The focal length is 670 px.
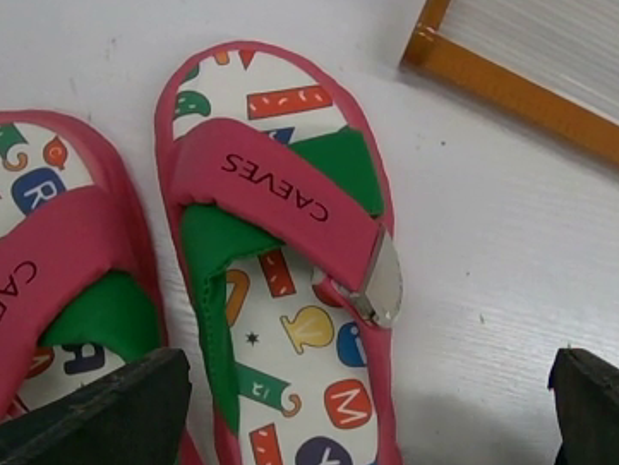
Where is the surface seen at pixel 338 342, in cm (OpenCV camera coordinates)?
(1.4, 5.2, 31.5)

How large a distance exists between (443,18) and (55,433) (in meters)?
0.316

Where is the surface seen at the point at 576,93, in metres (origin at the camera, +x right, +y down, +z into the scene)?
(0.155, -0.081, 0.380)

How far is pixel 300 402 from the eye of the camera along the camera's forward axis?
307 mm

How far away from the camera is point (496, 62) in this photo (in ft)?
1.245

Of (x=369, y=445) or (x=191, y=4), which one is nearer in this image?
(x=369, y=445)

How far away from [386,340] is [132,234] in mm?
124

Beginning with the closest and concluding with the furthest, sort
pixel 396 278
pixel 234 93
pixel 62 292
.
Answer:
pixel 62 292, pixel 396 278, pixel 234 93

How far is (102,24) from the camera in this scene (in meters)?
0.371

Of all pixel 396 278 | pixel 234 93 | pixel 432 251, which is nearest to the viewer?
pixel 396 278

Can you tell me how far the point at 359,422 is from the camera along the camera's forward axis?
0.306 metres

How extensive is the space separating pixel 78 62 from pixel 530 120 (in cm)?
24.0

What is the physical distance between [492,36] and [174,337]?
0.790 ft

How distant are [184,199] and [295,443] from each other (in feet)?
0.393

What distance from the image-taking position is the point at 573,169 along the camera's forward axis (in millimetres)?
375

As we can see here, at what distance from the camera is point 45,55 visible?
1.203ft

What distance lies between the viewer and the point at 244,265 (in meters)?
0.323

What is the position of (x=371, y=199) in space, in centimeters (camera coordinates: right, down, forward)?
(2.9, -1.5, 31.5)

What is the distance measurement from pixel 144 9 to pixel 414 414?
0.839 ft

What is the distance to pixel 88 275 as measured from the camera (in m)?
0.267

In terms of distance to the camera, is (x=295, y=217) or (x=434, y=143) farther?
(x=434, y=143)

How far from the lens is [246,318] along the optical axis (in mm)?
315
